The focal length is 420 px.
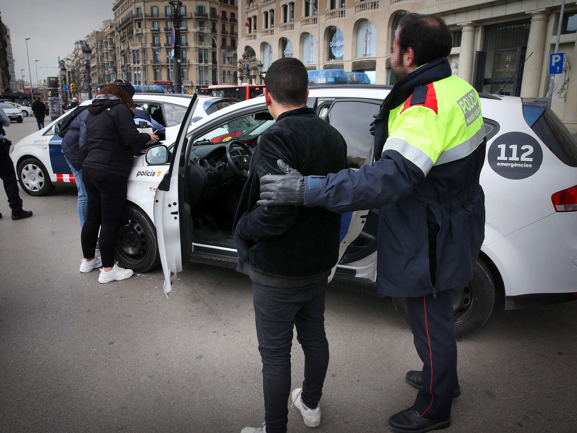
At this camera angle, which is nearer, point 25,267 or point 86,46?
point 25,267

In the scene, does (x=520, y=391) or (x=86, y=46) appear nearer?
(x=520, y=391)

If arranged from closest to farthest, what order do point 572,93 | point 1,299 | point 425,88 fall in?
point 425,88, point 1,299, point 572,93

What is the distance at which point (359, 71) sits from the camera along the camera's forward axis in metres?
34.6

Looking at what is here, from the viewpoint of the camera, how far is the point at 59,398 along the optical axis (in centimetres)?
237

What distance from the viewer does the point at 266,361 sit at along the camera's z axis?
188 cm

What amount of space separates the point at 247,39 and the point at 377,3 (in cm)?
1975

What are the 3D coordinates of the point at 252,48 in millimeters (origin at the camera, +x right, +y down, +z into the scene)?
(-4072, -18983, 47208)

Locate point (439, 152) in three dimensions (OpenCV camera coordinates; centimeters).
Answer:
(57, -24, 159)

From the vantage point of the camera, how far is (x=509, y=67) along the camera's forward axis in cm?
2215

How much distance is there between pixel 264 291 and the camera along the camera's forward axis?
184 centimetres

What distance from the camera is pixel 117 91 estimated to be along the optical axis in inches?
147

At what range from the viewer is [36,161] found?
7124mm

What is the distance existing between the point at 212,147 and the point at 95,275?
1.73m

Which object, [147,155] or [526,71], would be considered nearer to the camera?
[147,155]

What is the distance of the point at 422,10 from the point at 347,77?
41.9 feet

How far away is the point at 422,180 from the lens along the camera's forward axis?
5.81 feet

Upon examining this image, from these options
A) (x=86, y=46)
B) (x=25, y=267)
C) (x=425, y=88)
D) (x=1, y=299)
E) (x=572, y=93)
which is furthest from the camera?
(x=86, y=46)

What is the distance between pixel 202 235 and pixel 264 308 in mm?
2139

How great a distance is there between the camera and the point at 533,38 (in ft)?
62.9

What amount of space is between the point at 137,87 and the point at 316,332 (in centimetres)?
1717

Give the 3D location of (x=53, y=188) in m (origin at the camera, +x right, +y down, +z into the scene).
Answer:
(-4.22, -0.50, 7.41)

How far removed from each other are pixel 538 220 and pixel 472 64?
23.0m
